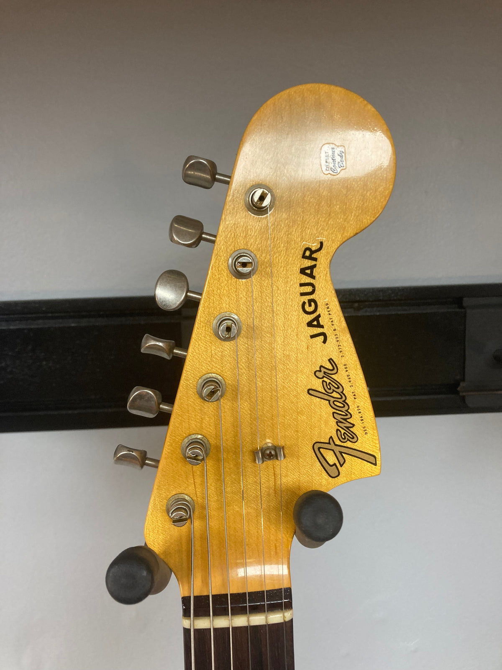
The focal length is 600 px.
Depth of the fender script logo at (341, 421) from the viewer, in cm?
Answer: Approximately 23.1 cm
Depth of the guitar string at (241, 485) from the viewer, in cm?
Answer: Approximately 23.4 cm
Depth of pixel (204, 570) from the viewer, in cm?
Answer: Approximately 23.5 cm
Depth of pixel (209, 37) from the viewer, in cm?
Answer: Approximately 29.6 cm
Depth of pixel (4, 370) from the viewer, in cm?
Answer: Approximately 30.3 cm
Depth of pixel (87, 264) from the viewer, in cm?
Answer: Approximately 30.5 cm
